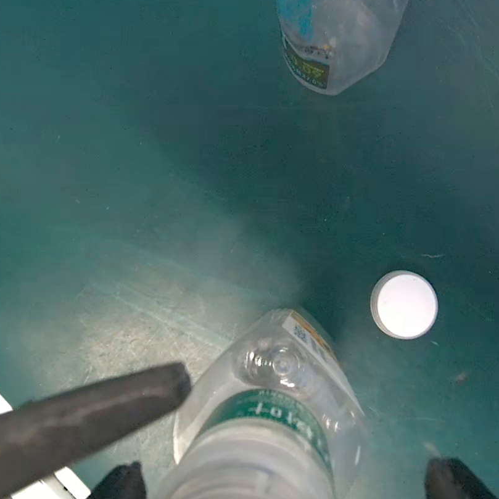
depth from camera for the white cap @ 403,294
About 10.5 in from the camera.

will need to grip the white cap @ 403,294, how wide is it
Somewhere near 1.7 in.

